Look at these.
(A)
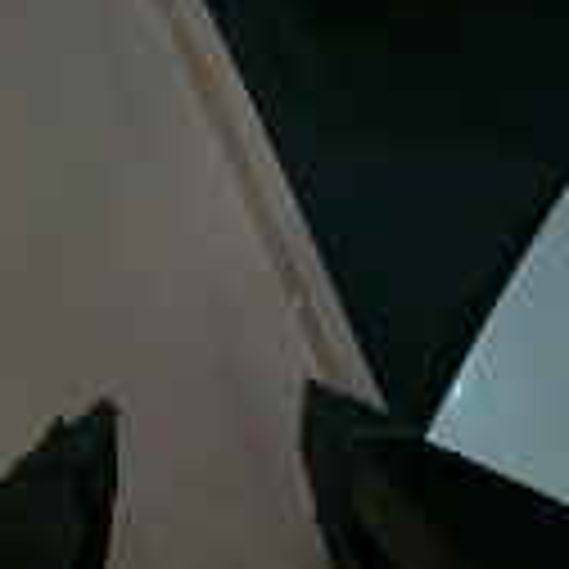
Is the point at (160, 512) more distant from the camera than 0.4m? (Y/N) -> N
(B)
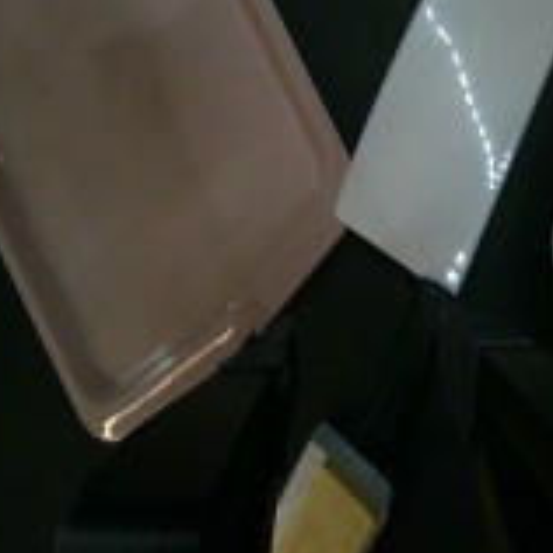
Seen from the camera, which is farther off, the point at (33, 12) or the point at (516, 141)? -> the point at (33, 12)
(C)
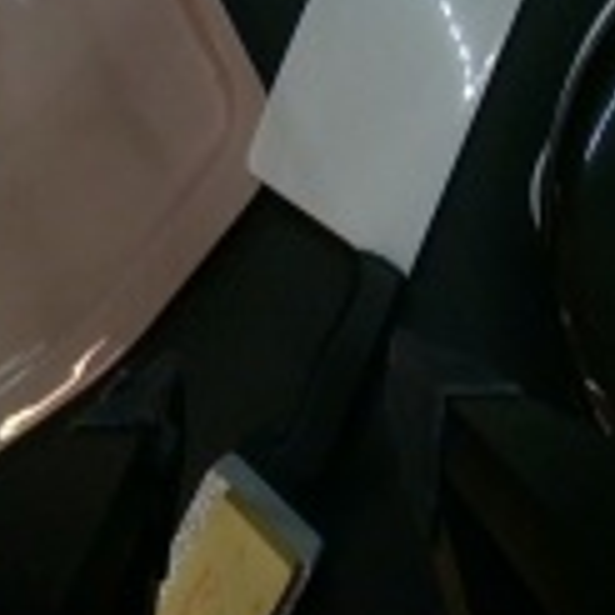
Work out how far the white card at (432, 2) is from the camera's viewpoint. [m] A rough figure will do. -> 0.23m
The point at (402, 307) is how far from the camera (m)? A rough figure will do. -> 0.24m
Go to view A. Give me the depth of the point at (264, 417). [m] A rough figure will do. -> 0.22m
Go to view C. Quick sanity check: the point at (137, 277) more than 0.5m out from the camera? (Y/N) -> N
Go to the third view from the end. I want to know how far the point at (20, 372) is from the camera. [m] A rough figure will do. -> 0.23m
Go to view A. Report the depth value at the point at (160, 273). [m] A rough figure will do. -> 0.23m
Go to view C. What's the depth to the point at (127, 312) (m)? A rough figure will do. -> 0.25m
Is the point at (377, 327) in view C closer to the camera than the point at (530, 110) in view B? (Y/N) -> N
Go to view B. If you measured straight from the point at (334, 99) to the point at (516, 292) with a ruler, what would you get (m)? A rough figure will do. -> 0.10m
